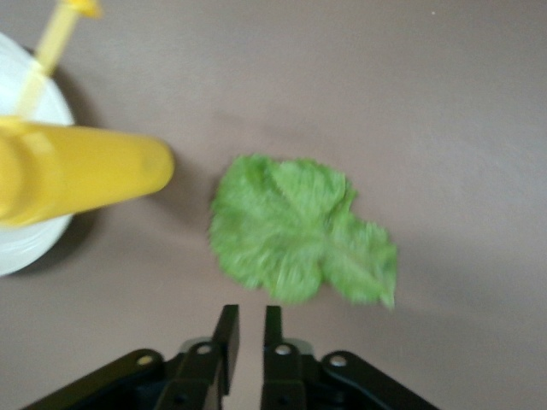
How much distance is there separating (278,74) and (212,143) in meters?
0.076

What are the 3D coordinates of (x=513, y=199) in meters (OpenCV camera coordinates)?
(0.193, -0.006, 0.266)

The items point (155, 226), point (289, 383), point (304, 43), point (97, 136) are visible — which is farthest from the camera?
point (155, 226)

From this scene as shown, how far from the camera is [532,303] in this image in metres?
0.278

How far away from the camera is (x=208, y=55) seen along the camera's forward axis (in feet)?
0.856

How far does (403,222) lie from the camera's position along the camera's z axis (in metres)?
0.274

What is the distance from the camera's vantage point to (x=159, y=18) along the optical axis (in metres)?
0.258

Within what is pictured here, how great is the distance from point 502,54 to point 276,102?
17.6cm

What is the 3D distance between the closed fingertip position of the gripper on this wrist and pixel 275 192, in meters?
0.119

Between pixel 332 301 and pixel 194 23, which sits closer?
pixel 194 23

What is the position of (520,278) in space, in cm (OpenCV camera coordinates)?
(20.6, 6.1, 27.5)

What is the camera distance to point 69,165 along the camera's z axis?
0.141 m

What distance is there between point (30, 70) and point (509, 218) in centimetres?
40.3

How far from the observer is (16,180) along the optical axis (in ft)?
0.417

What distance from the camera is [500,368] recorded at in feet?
0.947

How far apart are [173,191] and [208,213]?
0.035 metres

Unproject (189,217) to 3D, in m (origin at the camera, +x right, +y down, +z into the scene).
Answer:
(-0.074, 0.009, 0.282)

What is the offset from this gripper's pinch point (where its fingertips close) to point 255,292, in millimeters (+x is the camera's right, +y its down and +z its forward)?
(-7, 16, 126)

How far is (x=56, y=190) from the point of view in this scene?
5.50 inches

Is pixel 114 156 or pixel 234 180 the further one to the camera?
pixel 234 180

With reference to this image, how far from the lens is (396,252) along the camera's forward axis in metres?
0.277

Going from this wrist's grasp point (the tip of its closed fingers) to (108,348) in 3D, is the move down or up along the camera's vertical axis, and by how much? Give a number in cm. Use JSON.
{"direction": "down", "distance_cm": 7.4}

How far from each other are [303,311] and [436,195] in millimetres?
149

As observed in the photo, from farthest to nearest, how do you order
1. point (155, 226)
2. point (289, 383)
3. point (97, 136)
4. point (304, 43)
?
point (155, 226) → point (304, 43) → point (97, 136) → point (289, 383)

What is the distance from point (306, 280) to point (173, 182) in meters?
0.137

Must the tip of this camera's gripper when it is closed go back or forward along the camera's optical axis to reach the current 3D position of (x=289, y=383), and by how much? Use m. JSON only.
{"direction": "back", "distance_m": 0.069}

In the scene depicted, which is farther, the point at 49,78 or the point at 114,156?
the point at 49,78
